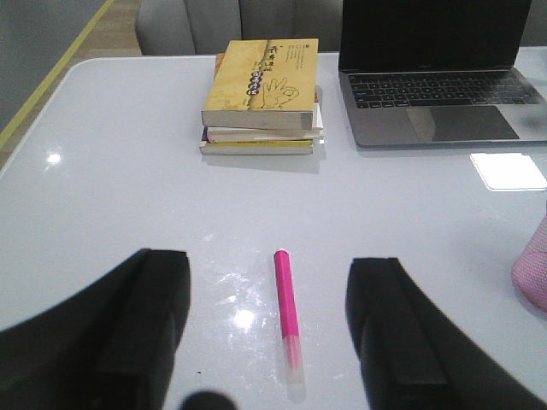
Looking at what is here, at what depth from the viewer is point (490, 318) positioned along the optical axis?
393 mm

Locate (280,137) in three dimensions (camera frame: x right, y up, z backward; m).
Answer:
(0.009, 0.065, -0.566)

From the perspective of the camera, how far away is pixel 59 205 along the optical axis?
1.676 ft

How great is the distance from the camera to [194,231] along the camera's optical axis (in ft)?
1.563

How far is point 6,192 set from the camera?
0.528 metres

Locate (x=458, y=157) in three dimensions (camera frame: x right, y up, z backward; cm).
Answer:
(24.6, 3.8, -56.4)

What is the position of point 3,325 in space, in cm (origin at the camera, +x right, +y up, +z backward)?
(-25.4, -13.1, -39.6)

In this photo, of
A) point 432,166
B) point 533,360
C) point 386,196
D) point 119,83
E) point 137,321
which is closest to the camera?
point 137,321

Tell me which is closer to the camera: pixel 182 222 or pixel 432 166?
pixel 182 222

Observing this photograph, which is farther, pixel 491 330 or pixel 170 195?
pixel 170 195

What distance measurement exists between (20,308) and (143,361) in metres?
0.409

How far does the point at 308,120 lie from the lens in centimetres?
53.7

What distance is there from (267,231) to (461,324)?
214 millimetres

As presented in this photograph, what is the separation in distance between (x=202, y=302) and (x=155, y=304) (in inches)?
13.14

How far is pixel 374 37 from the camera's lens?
2.274 feet

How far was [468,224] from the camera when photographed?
1.567 feet

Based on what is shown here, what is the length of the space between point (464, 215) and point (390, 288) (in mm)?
436

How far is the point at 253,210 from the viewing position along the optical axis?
499mm

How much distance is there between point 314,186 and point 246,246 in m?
0.124

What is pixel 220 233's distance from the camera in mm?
474

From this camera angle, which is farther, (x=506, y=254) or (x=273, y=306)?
(x=506, y=254)

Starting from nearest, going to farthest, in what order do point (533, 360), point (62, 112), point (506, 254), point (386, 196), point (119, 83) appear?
point (533, 360), point (506, 254), point (386, 196), point (62, 112), point (119, 83)

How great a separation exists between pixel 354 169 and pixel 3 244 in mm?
421
